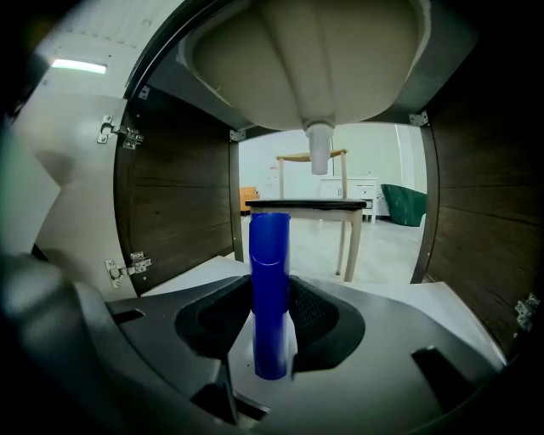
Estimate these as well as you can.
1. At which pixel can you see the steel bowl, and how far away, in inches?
steel bowl not found
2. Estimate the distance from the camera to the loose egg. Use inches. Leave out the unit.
loose egg not found
3. Give a pixel on the upright blue plastic cylindrical tube, and its distance along the optical axis in inches.
x=270, y=247, 3.6 inches
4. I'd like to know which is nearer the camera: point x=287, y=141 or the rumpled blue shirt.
no rumpled blue shirt in this image
5. Give the depth of point x=231, y=158 relative to the camera. Use inches. Leave out the unit.
19.3
6. Locate the dark wooden under-sink cabinet with one point.
x=178, y=212
